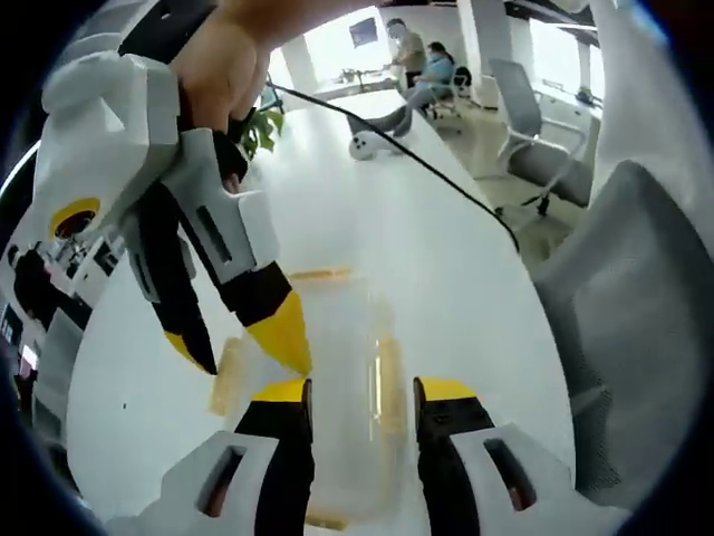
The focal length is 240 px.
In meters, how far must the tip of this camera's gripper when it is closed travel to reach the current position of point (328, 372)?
0.093

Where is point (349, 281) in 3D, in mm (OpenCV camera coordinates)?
(-15, 16, 266)

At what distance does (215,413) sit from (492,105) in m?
4.974

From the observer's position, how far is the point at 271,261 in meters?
0.094

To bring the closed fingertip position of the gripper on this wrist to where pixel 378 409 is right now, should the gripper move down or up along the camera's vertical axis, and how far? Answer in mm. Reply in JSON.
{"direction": "down", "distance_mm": 65}

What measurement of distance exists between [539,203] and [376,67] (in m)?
3.394

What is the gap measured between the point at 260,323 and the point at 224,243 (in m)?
0.039

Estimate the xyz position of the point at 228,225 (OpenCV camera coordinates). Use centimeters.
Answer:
(-5.3, -1.7, 8.0)

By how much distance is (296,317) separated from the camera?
0.356 feet

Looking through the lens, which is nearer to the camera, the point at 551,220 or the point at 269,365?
the point at 269,365

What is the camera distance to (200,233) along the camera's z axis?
0.264 ft

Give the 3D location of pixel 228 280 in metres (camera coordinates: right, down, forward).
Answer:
(-0.058, 0.005, 0.090)

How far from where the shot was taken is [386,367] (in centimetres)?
19.4

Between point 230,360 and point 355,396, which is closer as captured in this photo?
point 355,396

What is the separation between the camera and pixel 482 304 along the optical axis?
0.698 feet

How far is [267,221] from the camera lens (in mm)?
89

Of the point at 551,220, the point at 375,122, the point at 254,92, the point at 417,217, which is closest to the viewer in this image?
the point at 254,92

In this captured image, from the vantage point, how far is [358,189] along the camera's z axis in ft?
1.299

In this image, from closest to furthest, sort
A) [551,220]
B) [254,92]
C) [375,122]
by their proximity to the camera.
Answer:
1. [254,92]
2. [375,122]
3. [551,220]

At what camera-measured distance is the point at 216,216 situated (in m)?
0.078

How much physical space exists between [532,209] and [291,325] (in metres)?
1.639

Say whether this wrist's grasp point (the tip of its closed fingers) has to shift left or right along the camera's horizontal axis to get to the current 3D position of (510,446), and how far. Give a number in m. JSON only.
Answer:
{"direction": "right", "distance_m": 0.044}

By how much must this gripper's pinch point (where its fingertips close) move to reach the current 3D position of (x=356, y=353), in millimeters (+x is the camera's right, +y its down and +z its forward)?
(-4, 28, 84)

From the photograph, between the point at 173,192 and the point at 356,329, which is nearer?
the point at 173,192

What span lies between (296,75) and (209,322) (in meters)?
5.600

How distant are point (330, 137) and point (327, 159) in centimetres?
19.0

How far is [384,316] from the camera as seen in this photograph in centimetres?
22.8
